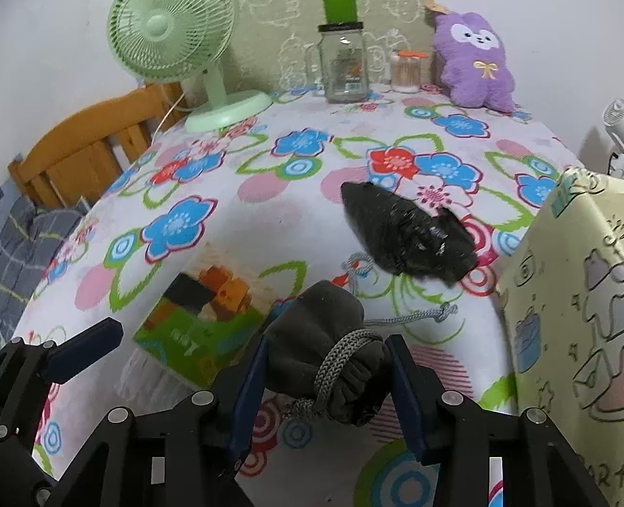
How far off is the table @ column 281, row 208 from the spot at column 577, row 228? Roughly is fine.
22cm
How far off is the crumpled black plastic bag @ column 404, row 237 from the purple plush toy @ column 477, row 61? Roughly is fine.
42cm
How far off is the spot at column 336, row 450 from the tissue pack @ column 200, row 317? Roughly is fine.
9cm
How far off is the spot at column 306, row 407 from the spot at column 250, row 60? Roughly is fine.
64cm
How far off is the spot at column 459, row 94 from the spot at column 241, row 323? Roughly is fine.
47cm
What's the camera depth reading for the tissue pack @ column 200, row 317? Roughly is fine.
14cm
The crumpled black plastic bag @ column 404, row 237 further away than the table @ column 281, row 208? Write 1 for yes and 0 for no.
0
